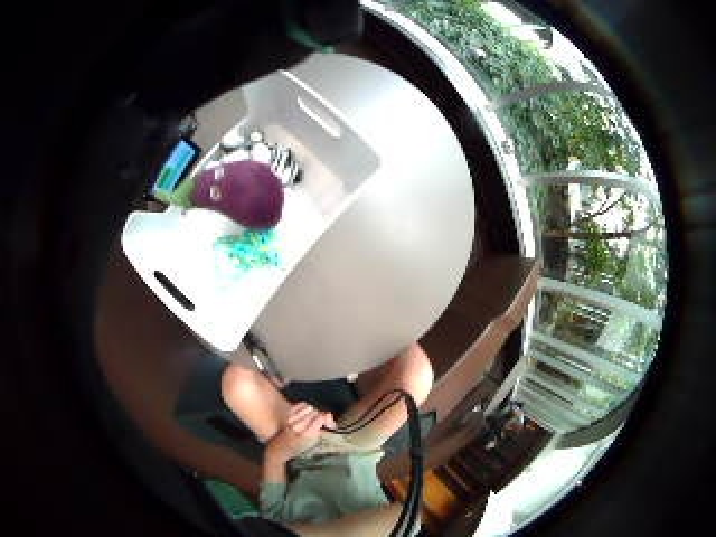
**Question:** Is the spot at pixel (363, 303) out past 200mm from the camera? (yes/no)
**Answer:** yes

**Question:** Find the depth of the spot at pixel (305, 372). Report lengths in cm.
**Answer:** That's 37cm.

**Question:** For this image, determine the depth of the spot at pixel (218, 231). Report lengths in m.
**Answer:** Estimated at 0.22m.

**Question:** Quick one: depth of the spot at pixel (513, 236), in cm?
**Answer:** The camera is 107cm from the spot at pixel (513, 236).

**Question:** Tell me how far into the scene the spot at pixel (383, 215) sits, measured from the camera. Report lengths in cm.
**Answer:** Around 38cm.

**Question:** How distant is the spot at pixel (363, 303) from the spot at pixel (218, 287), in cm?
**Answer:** 30cm or so.

